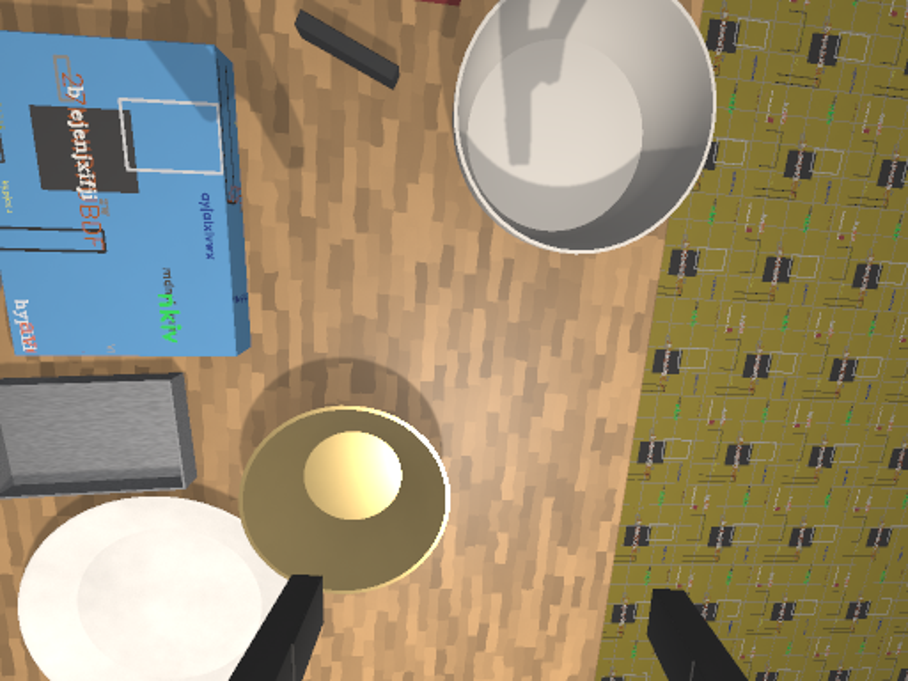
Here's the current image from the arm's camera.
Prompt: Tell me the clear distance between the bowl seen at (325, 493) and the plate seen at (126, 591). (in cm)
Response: 2 centimeters

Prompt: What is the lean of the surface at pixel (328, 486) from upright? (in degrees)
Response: 90°

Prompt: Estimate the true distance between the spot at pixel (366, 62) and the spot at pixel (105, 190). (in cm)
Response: 17 centimeters

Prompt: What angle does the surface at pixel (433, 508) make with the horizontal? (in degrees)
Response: 51°

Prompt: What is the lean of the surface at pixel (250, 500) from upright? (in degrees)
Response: 41°

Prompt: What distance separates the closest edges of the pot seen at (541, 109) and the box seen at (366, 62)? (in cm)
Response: 4 centimeters

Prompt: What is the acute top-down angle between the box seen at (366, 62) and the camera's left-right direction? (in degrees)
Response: 27°

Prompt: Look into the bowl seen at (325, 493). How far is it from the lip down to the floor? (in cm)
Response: 4 centimeters

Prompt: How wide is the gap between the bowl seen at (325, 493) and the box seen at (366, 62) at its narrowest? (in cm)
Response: 20 centimeters

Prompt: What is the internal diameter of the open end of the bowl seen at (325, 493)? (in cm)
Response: 14 centimeters

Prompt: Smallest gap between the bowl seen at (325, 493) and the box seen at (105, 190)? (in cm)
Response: 5 centimeters

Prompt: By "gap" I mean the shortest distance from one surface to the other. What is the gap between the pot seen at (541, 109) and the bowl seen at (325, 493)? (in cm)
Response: 14 centimeters

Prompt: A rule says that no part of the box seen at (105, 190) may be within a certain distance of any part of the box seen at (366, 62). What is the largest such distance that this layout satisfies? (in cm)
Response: 5 centimeters

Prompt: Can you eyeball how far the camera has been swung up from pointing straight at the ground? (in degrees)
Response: 13°

